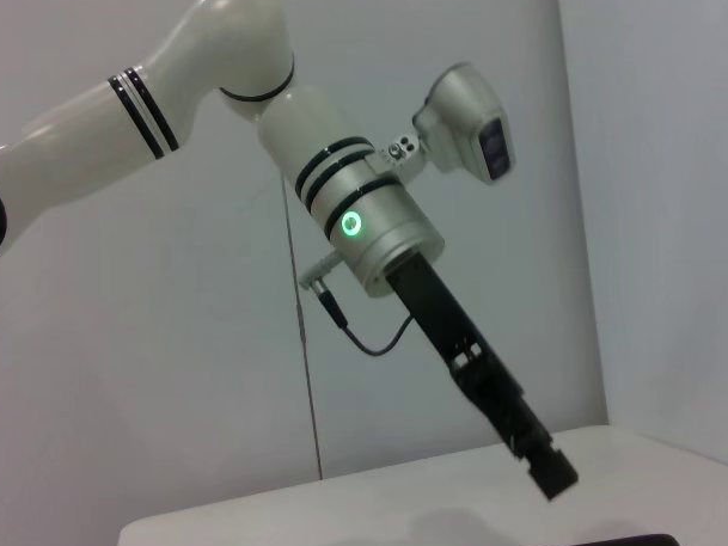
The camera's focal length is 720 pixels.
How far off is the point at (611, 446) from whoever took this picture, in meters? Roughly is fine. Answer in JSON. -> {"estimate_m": 0.82}
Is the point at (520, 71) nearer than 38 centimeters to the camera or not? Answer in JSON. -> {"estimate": false}
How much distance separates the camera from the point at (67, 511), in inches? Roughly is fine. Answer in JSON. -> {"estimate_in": 31}
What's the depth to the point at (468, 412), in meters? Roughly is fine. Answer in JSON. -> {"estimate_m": 0.89}
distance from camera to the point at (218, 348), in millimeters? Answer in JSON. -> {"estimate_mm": 812}
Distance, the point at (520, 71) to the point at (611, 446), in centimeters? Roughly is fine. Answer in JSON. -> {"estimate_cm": 45}
